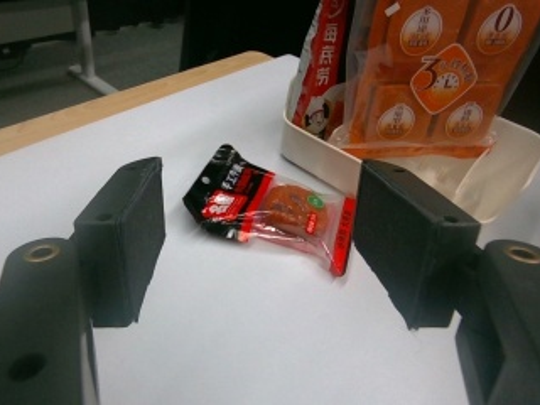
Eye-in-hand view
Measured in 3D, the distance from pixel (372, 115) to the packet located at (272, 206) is 12.9 centimeters.
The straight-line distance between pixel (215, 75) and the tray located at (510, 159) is 42.2 centimeters.
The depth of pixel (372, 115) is 35.4 centimeters.
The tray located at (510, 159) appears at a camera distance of 40.3 centimeters.
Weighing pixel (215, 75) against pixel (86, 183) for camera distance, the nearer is pixel (86, 183).
